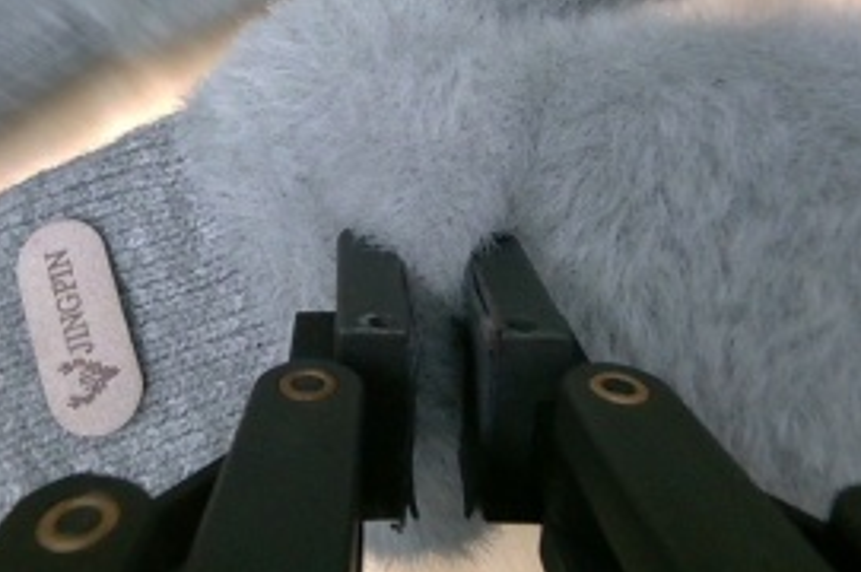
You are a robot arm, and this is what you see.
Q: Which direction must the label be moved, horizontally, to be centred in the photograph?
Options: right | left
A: right
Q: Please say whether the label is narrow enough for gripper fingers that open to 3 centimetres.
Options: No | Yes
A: Yes
